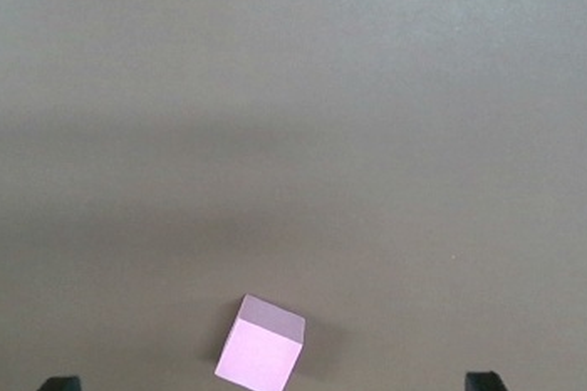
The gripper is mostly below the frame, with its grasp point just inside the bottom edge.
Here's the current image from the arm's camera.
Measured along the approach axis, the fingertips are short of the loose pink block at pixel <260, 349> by 40 centimeters.
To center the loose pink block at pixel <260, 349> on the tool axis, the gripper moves 4 centimeters left and 17 centimeters down.
